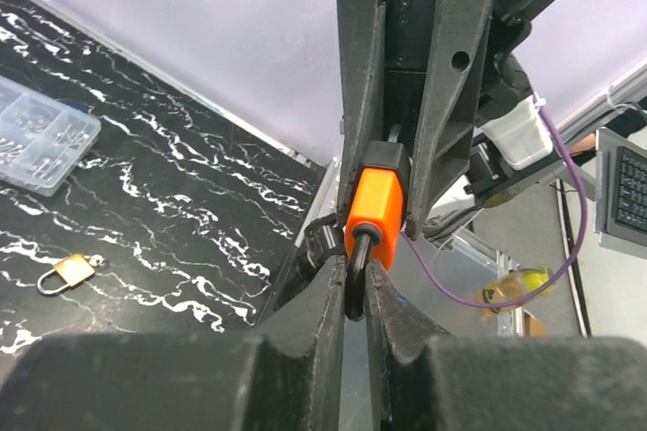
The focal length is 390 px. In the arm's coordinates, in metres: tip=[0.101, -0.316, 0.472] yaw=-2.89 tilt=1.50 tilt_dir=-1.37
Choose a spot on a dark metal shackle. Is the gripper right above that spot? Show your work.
Dark metal shackle: pixel (352, 269)
Going straight down, the gripper lands at: (155, 415)
Error right in the picture ~ -0.005 m, ignoring height (the point only appears right of the landing spot because of the viewpoint)
Error up in the picture ~ -0.007 m, ignoring height (the point only appears above the landing spot because of the viewpoint)
Picture right, in the arm's axes = (cos(yaw), sin(yaw)) = (cos(-2.89), sin(-2.89)) = (-0.969, -0.249)
Picture up, in the arm's axes = (-sin(yaw), cos(yaw)) = (0.249, -0.969)
Move = error right * picture right + error up * picture up = -0.005 * (-0.969, -0.249) + (-0.007) * (0.249, -0.969) = (0.003, 0.008) m
Target = tip + move = (0.101, -0.316) + (0.003, 0.008) = (0.104, -0.308) m
Distance to move = sqrt(0.003**2 + 0.008**2) = 0.009 m
Lined up (within 0.02 m)? 0.009 < 0.02, so yes
